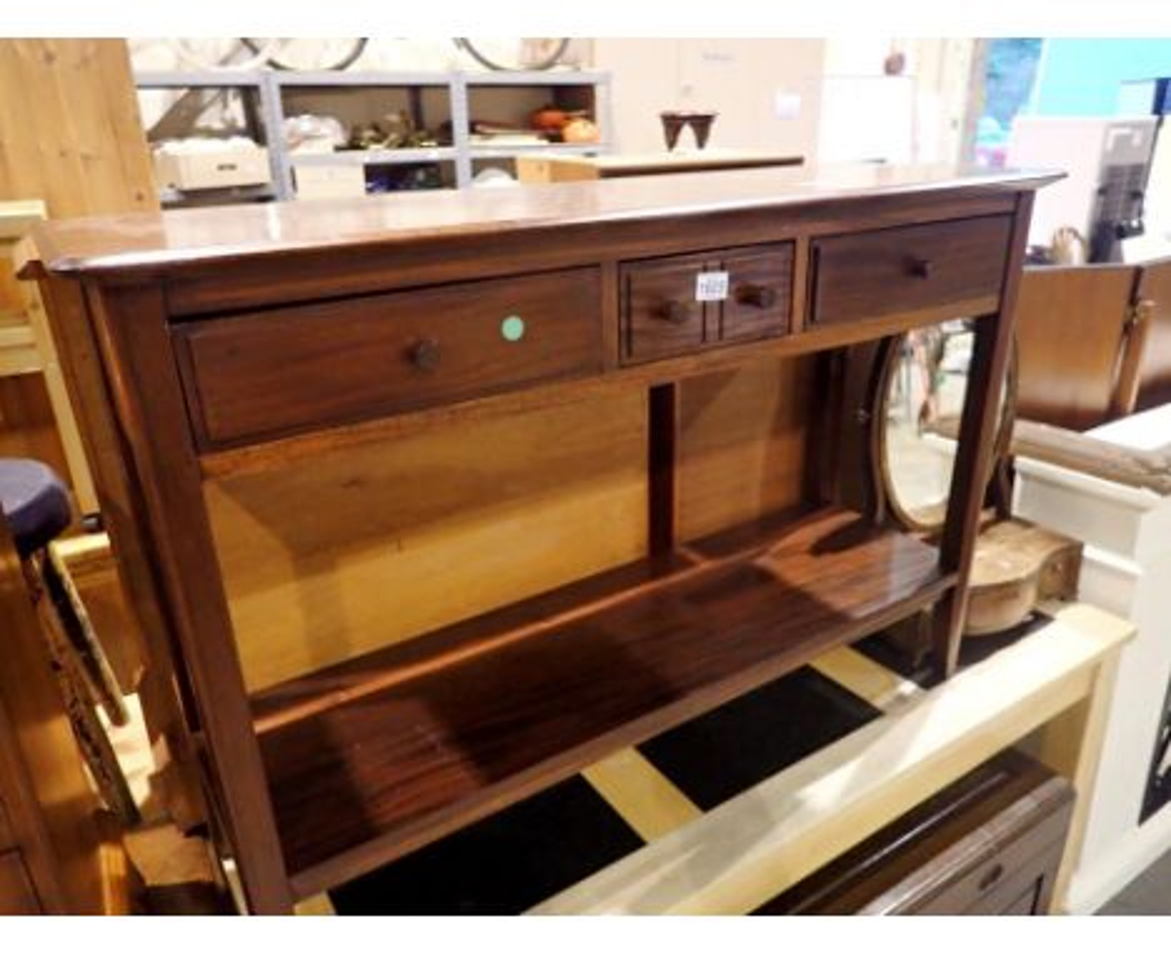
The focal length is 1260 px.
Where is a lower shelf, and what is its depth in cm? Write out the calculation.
Location: (564, 684)
Opposite edges: (273, 799), (924, 544)
Apparent size = sqrt((924 - 273)**2 + (799 - 544)**2) = 699 px
Real size ~ 94.6 cm
Distance = focal length * real size / apparent size = 1260 * 94.6 / 699 = 170.5 cm
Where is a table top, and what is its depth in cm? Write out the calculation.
Location: (474, 211)
Opposite edges: (38, 249), (1052, 173)
Apparent size = sqrt((1052 - 38)**2 + (249 - 173)**2) = 1017 px
Real size ~ 105.0 cm
Distance = focal length * real size / apparent size = 1260 * 105.0 / 1017 = 130.1 cm
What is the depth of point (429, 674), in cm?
172.5
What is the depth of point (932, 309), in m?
1.62
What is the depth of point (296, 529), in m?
1.63
